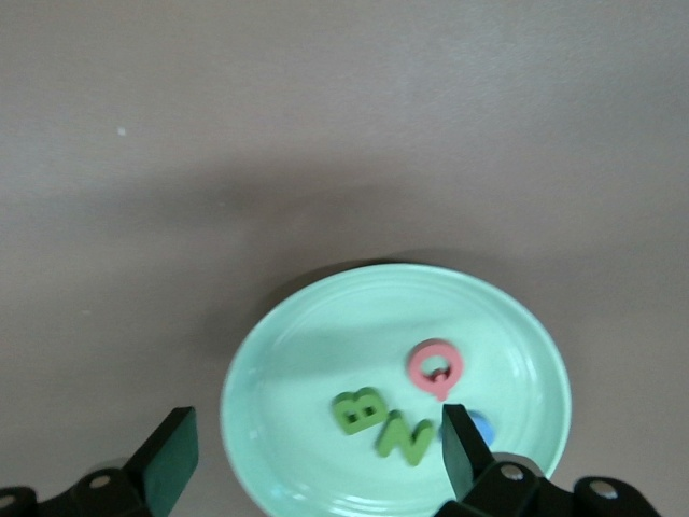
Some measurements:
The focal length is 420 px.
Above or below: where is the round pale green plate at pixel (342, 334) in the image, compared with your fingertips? Above.
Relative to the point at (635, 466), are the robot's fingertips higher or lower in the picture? Higher.
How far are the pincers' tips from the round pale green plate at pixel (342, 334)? 3.3 inches.
